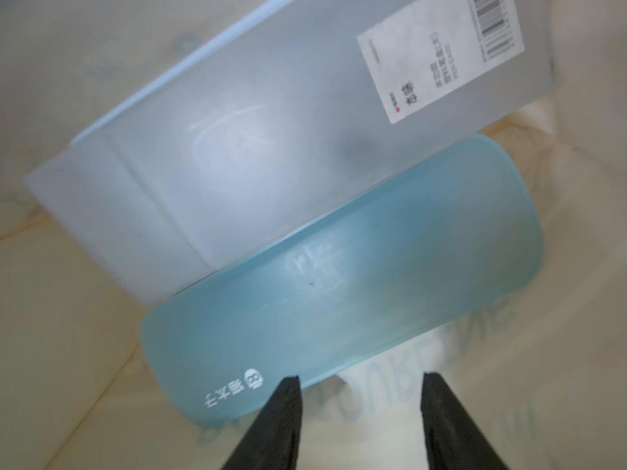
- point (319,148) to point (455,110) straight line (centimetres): 6.0
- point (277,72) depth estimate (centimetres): 12.1
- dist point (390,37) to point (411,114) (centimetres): 2.8
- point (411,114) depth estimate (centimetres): 12.0
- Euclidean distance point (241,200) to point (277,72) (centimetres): 5.4
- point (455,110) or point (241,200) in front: point (455,110)
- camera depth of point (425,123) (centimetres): 12.2
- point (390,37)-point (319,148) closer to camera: point (390,37)
